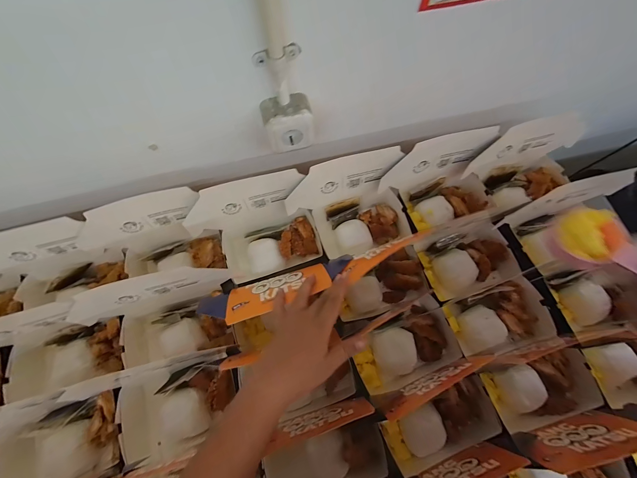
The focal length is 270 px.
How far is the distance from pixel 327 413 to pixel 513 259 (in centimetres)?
44.9

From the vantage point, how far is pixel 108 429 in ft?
1.46

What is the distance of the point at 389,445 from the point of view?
448 mm

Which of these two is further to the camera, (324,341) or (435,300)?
(435,300)

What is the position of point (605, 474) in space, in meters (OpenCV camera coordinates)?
(0.458, 0.376, 0.428)

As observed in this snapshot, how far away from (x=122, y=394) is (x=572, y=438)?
69.7 cm

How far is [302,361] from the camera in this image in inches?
12.96

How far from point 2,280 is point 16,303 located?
0.05m

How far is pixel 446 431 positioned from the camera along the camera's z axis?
45.1cm

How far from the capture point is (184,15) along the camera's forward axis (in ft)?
1.56

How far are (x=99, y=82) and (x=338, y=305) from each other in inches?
20.83

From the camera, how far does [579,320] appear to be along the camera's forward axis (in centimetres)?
52.7

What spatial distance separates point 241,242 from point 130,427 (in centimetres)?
37.1

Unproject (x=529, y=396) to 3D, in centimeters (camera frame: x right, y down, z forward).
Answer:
(35.8, 26.7, 45.4)

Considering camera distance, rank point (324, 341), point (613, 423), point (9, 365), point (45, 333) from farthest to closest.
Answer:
point (45, 333)
point (9, 365)
point (613, 423)
point (324, 341)

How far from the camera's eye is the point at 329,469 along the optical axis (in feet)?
1.44

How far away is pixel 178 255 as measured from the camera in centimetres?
55.7

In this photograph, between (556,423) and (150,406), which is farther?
(150,406)

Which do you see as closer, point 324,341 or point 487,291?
point 324,341

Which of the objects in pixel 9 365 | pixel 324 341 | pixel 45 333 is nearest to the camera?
pixel 324 341

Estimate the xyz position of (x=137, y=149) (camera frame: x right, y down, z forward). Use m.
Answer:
(-0.353, -0.174, 0.521)

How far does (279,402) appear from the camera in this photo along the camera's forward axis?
0.30 meters

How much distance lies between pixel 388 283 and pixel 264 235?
11.07 inches
